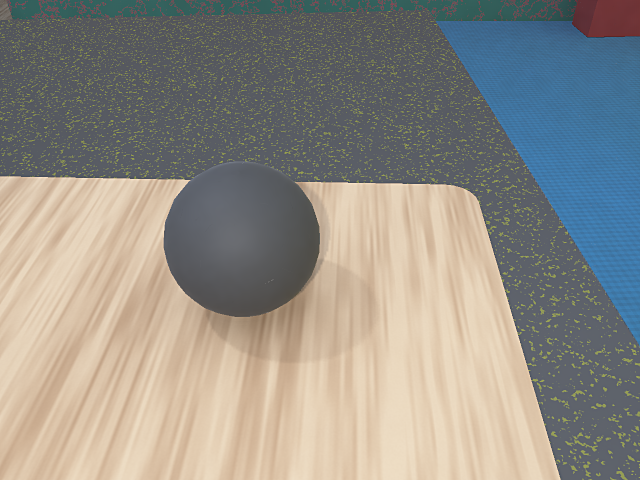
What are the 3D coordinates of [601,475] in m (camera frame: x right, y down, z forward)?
(0.083, 0.069, 0.169)

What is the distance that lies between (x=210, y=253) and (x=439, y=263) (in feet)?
0.342

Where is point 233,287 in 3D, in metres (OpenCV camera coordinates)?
(-0.028, 0.016, 0.189)

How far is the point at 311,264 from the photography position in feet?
0.667

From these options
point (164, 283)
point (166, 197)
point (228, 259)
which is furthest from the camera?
point (166, 197)

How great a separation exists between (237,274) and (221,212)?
0.021m

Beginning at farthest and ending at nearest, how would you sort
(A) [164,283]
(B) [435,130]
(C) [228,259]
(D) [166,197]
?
1. (B) [435,130]
2. (D) [166,197]
3. (A) [164,283]
4. (C) [228,259]

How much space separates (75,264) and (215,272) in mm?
92

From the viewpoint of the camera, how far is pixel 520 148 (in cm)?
200.3

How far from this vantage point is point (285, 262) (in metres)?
0.191

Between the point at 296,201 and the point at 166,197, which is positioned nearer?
the point at 296,201

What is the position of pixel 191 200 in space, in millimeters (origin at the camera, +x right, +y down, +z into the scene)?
(-43, -13, 191)

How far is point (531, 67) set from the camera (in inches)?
101.50

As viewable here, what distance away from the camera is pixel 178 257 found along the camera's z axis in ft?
0.630

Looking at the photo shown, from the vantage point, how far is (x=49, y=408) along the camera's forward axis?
0.188 metres

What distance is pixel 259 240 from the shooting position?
0.607 ft

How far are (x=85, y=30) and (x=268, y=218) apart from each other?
15.38 inches

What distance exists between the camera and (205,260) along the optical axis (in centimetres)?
18.6

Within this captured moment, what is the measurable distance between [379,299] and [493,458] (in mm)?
74

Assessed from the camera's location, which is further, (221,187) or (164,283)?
(164,283)

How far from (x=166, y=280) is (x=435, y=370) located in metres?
0.114

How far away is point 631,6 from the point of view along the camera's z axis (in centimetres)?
278.6

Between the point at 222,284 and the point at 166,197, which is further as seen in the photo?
the point at 166,197
